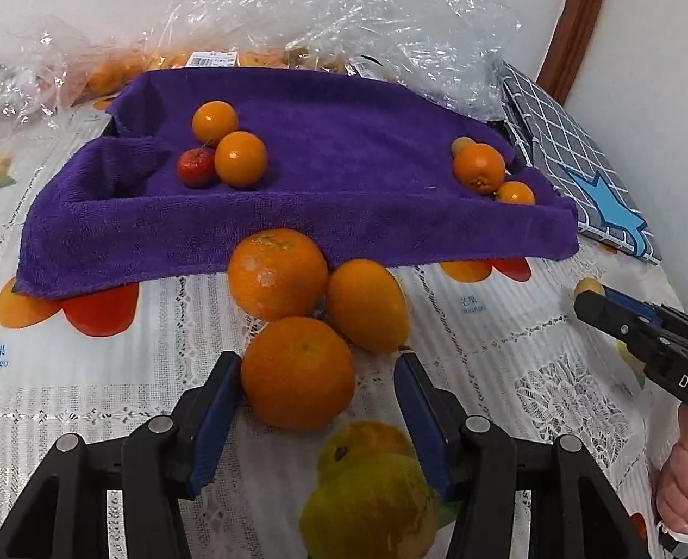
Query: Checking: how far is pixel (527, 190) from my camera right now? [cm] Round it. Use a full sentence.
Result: Relative to the camera, pixel (527, 190) sits at a depth of 23 cm.
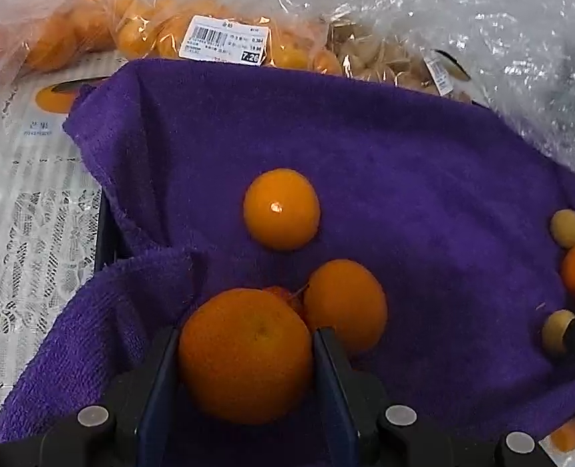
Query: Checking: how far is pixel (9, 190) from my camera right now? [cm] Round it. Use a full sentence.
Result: Relative to the camera, pixel (9, 190) sits at a depth of 17 cm.
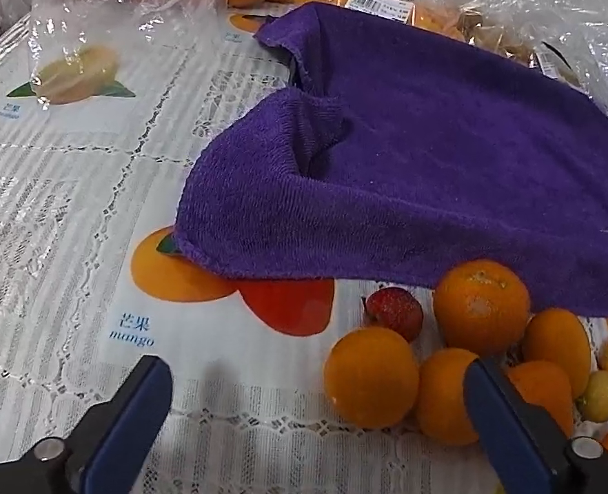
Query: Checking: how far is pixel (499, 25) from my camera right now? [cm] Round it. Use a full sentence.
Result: Relative to the camera, pixel (499, 25) sits at a depth of 35 cm.
